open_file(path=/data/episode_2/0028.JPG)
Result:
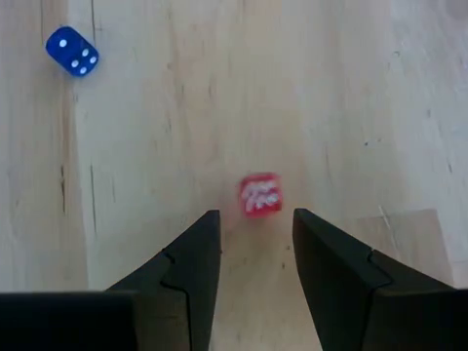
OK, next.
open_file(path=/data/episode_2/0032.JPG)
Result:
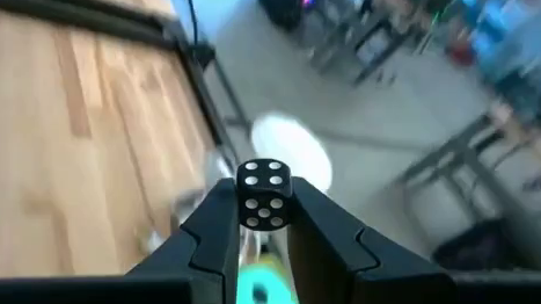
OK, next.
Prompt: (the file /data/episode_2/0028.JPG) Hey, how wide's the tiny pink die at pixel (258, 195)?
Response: For the tiny pink die at pixel (258, 195), the width is 0.6 inches.

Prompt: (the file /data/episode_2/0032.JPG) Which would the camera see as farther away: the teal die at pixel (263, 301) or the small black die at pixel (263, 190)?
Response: As for the teal die at pixel (263, 301) and the small black die at pixel (263, 190), the farther away is the teal die.

